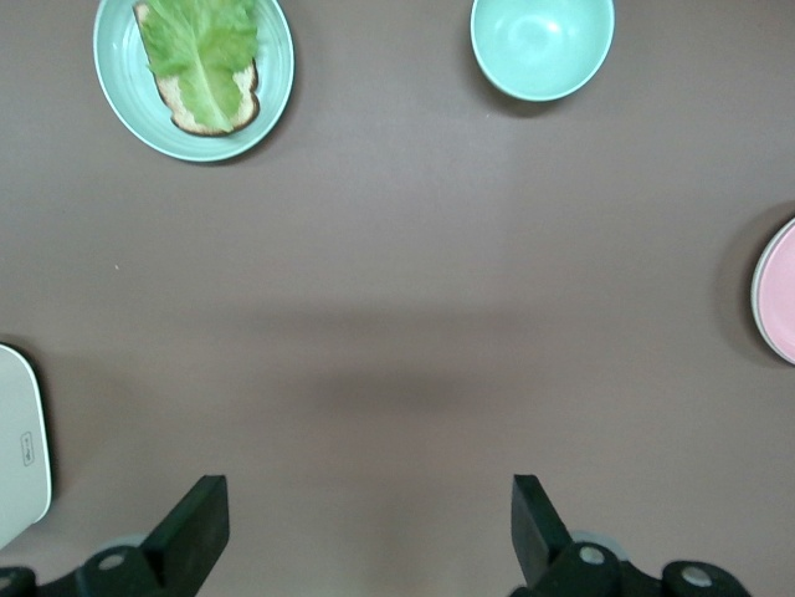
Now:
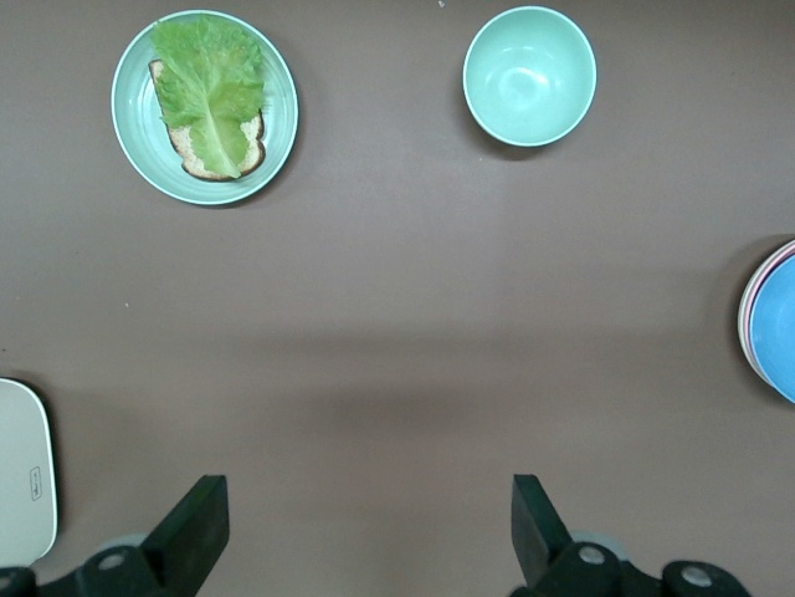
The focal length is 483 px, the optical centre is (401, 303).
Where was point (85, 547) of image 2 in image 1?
[80, 515]
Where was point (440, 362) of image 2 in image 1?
[442, 329]
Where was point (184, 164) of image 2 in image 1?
[173, 118]
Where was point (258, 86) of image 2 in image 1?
[252, 32]
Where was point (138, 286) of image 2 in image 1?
[128, 248]
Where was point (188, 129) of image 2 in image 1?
[176, 79]
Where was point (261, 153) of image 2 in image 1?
[255, 107]
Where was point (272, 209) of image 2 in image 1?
[267, 167]
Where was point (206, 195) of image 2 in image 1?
[197, 152]
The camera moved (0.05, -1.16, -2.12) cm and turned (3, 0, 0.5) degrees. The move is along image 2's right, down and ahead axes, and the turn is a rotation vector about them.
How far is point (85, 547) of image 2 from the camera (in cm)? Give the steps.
In image 1: (80, 515)
Lens distortion: small
Without the rotation = (80, 515) rotated by (-3, 0, -0.5) degrees = (74, 549)
Shift in x = 74 - 85 = -11 px
Pixels from centre = 74 - 401 = -327 px
Depth = (focal length · move right - pixels from centre · move ahead) / shift = (483 · 0.05 - (-327) · (-2.12)) / (-11) = (24.15 - 693.24) / (-11) = -669.09 / (-11) = 60.8 cm
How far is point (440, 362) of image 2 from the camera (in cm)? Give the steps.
In image 1: (442, 329)
Lens distortion: small
Without the rotation = (442, 329) rotated by (-3, 0, -0.5) degrees = (443, 354)
Shift in y = 354 - 362 = -8 px, too small to triangulate
Depth ≈ 57.3 cm
